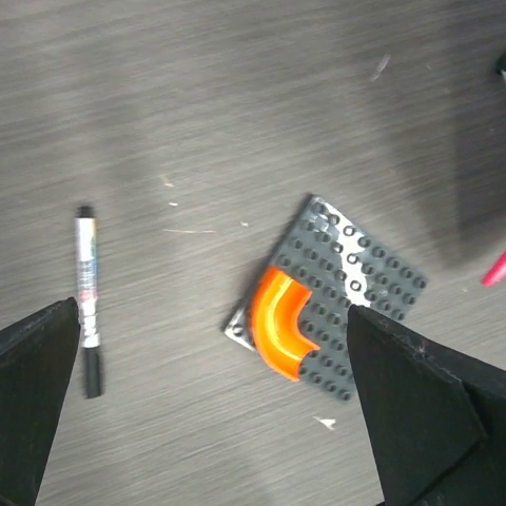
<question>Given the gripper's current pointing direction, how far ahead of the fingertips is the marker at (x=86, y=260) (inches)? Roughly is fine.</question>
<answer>5</answer>
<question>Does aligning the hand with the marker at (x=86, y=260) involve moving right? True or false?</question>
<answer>False.</answer>
